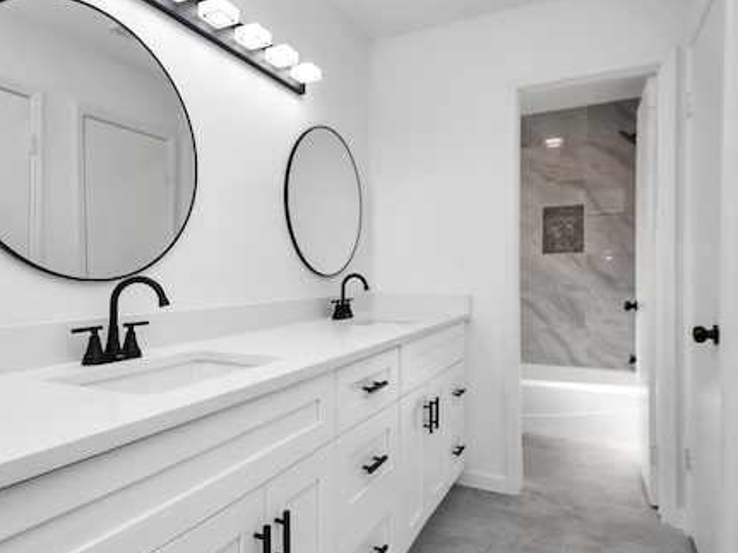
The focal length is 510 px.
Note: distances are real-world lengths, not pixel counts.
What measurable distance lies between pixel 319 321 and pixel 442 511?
1051 mm

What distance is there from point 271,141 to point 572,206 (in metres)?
2.92

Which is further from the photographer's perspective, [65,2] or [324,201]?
[324,201]

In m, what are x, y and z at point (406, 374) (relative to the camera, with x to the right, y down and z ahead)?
(0.13, 0.35, 1.85)

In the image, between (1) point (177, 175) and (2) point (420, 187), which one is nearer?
(1) point (177, 175)

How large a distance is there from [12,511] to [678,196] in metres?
2.51

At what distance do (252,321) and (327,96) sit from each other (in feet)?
3.98

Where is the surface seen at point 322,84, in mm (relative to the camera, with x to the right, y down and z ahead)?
(-226, -927, 2425)

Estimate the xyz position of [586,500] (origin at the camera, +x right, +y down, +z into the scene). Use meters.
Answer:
(1.03, 1.06, 2.53)

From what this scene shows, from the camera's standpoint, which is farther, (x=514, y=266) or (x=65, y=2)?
(x=514, y=266)

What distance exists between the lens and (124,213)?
1427 millimetres

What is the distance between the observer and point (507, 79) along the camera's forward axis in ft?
8.47

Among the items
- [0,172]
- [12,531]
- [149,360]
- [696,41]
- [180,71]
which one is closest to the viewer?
[12,531]

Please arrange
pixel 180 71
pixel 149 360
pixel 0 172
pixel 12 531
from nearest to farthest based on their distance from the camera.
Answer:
pixel 12 531, pixel 0 172, pixel 149 360, pixel 180 71

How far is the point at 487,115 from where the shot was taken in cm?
262

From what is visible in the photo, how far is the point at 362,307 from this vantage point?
276 cm

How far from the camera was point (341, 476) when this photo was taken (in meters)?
1.39

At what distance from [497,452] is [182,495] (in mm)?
2084

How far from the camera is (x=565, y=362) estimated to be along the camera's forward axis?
13.7ft

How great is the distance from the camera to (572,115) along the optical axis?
407 centimetres

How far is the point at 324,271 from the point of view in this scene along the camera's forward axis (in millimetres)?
2420

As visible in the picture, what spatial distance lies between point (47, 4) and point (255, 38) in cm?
75

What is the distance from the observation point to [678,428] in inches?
91.8
